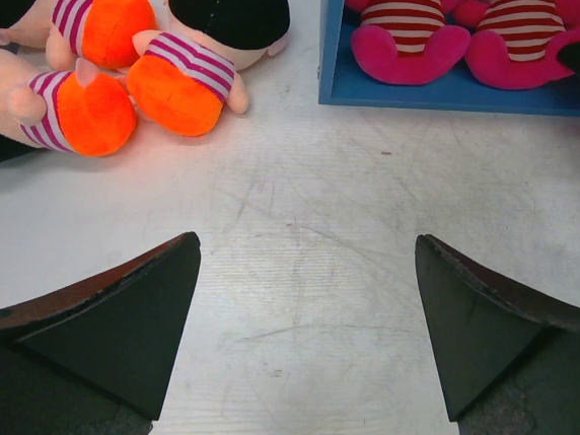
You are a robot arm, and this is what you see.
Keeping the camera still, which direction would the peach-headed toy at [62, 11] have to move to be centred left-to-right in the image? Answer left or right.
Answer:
Right.
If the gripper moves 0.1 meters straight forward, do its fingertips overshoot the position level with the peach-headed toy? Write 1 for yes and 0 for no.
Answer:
0
